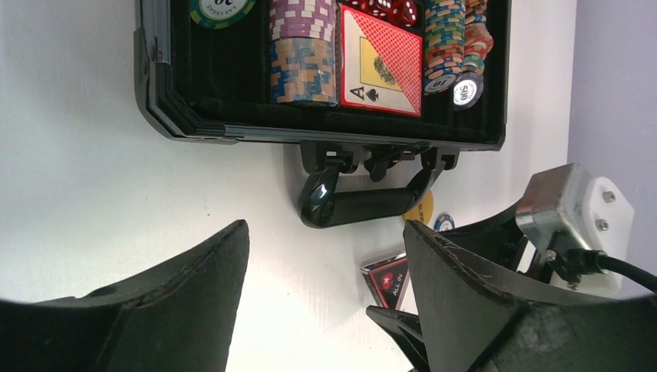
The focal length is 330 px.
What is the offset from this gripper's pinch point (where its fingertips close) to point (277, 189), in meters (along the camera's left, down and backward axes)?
(0.034, -0.016, -0.073)

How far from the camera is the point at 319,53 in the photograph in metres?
0.179

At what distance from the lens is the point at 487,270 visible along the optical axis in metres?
0.088

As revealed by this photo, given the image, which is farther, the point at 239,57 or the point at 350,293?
the point at 350,293

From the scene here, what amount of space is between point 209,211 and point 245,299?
63 mm

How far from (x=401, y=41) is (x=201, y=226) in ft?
0.645

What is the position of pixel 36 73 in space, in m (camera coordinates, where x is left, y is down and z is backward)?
(0.125, -0.049, -0.141)

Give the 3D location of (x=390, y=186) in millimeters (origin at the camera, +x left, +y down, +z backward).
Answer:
(-53, -1, -298)

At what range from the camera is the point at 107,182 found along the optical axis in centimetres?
16.0

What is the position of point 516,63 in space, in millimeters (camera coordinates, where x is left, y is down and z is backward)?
(-260, -174, -462)

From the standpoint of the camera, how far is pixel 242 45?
0.607ft

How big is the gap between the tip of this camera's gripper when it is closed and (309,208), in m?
0.067

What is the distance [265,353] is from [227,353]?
0.119 m

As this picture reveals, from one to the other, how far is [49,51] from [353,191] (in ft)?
0.607

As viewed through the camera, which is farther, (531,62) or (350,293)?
(531,62)

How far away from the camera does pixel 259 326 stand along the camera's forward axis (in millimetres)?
221

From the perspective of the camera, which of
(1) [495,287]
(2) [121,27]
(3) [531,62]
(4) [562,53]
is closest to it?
(1) [495,287]

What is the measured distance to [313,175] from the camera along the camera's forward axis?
0.204m

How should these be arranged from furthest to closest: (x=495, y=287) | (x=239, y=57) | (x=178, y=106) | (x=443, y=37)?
(x=443, y=37)
(x=239, y=57)
(x=178, y=106)
(x=495, y=287)

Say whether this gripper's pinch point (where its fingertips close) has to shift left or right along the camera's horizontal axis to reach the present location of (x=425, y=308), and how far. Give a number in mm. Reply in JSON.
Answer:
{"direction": "right", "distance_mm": 35}

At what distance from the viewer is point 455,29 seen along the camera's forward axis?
0.898ft

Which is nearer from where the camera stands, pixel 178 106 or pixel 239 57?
pixel 178 106

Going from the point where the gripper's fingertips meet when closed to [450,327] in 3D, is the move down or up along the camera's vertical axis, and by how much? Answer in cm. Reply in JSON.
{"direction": "down", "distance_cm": 2.2}

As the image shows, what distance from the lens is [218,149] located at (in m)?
0.195

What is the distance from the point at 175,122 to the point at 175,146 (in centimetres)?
4.9

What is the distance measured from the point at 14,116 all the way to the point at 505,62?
0.370 metres

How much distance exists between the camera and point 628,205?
16.6cm
